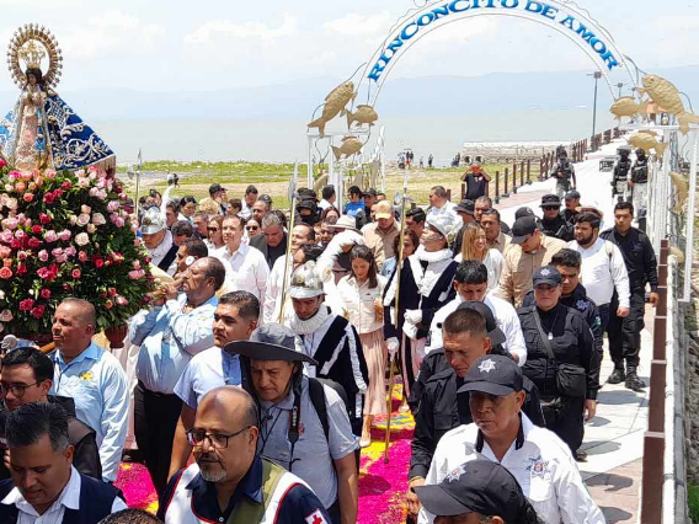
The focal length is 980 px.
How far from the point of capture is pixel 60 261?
17.3 ft

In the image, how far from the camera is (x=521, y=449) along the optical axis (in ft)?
13.8

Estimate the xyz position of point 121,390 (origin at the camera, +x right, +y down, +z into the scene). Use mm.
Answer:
(-1222, 688, 5200)

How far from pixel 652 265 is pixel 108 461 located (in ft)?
24.5

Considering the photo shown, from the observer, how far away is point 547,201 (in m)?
12.4

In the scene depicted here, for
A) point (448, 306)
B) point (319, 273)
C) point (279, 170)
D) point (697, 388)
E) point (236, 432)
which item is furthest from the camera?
point (279, 170)

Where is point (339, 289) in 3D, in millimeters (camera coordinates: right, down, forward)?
(-95, 242, 8574)

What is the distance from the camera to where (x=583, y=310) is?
23.8 feet

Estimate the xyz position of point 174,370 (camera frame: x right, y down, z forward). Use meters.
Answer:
(-1.11, 0.69, 6.19)

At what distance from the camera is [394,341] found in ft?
28.5

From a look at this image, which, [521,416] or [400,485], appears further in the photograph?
[400,485]

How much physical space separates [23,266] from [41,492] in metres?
2.13

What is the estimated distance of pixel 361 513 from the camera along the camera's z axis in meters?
7.32

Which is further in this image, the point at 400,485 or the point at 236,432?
the point at 400,485

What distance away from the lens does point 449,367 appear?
5.30 meters

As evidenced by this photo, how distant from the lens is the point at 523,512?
10.3ft

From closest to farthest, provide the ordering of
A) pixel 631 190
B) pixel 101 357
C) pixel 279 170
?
pixel 101 357 → pixel 631 190 → pixel 279 170

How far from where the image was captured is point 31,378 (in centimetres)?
454

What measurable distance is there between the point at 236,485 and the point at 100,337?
6.42m

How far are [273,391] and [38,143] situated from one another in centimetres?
342

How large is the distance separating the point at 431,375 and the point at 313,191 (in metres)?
9.12

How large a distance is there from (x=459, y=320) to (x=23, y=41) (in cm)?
372

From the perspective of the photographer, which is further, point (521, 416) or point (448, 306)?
point (448, 306)
